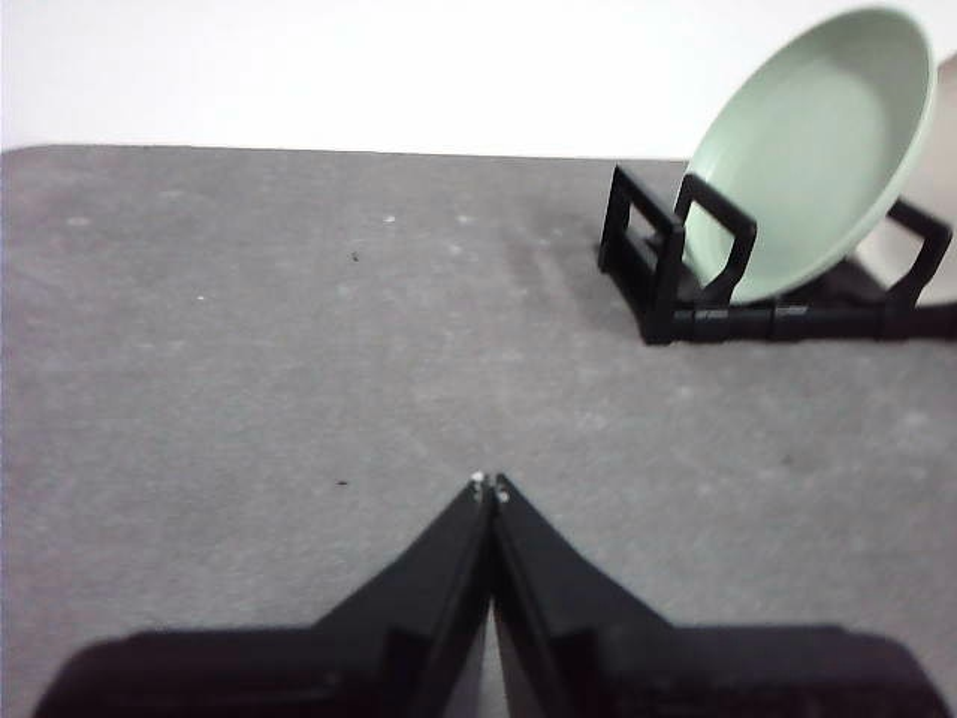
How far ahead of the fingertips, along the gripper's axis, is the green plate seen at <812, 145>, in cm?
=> about 35.5 cm
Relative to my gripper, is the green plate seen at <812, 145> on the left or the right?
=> right
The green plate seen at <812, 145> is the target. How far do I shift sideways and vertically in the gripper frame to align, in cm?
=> 21.3 cm right; 4.7 cm up
